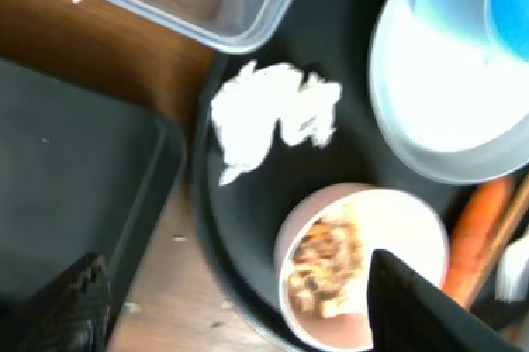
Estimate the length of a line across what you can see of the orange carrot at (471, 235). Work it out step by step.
Real size ≈ 2.5 cm
Opposite edges: (455, 229), (486, 241)
Size in pixels = sqrt((486 - 455)^2 + (241 - 229)^2) = 33 px
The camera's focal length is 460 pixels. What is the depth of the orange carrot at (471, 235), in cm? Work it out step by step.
Distance from the camera = focal length * real size / size in pixels = 460 * 2.5 / 33 = 34.8 cm
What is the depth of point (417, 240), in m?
0.32
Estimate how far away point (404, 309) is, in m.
0.07
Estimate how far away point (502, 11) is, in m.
0.27
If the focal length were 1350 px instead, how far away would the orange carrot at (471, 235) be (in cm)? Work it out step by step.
Distance from the camera = focal length * real size / size in pixels = 1350 * 2.5 / 33 = 102.3 cm
